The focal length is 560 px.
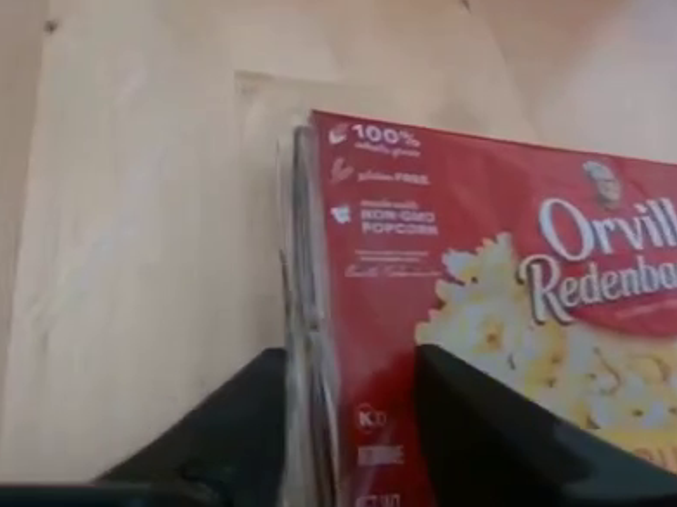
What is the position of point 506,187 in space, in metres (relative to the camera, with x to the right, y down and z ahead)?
(0.033, -0.013, 0.116)

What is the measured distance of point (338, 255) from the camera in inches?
3.76

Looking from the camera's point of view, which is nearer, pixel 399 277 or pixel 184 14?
pixel 399 277

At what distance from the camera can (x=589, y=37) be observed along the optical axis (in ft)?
0.62

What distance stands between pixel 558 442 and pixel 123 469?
1.99 inches

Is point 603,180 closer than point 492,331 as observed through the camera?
No

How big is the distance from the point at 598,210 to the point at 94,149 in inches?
4.05

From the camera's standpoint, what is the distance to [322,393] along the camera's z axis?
88 millimetres

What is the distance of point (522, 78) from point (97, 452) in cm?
14.5

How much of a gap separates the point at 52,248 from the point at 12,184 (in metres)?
0.01

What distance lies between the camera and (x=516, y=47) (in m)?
0.17

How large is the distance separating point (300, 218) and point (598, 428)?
0.211ft

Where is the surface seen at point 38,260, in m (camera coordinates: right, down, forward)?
(-0.050, 0.001, 0.090)

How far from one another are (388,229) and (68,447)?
63 millimetres

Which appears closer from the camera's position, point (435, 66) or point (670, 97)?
point (435, 66)

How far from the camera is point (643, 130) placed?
0.18m

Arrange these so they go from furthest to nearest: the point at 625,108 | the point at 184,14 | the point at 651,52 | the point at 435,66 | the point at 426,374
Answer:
the point at 651,52, the point at 625,108, the point at 435,66, the point at 184,14, the point at 426,374

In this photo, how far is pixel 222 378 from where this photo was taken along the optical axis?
9.4 centimetres

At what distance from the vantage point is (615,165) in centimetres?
13.1

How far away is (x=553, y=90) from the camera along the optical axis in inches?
6.60

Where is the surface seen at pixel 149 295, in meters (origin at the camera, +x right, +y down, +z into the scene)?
(-0.032, 0.007, 0.094)

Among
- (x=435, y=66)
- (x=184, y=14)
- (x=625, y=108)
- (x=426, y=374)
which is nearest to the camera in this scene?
(x=426, y=374)

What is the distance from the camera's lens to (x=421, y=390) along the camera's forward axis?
0.10m
